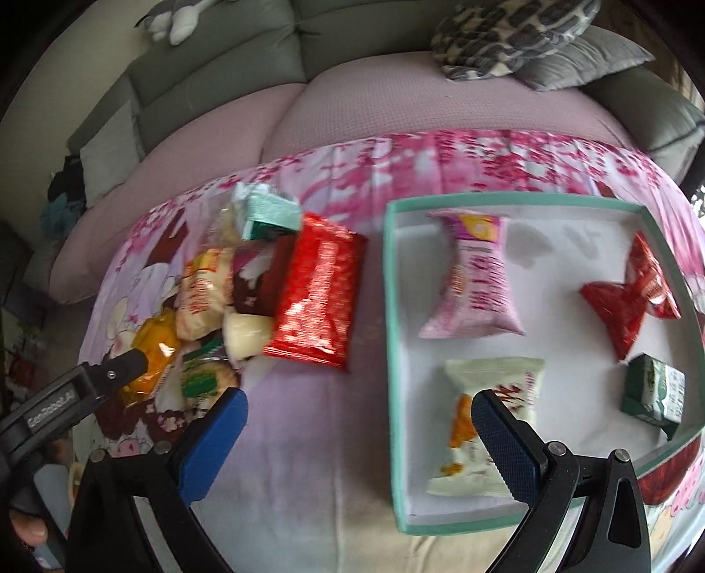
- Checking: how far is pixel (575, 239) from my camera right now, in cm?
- 18 centimeters
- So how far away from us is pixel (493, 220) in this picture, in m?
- 0.17 meters
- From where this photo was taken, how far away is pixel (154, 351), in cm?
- 19 centimeters
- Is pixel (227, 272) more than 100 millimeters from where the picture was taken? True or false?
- true
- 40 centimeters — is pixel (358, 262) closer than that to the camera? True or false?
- true
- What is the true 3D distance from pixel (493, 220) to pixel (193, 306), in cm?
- 25 centimeters
